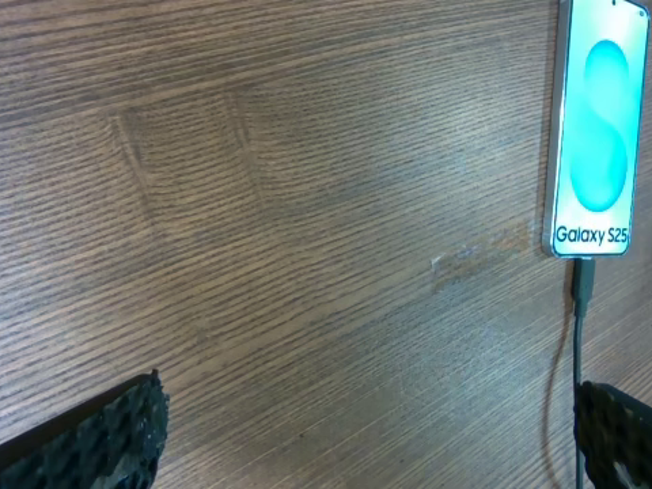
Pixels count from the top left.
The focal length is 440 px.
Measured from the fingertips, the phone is 9 inches away.
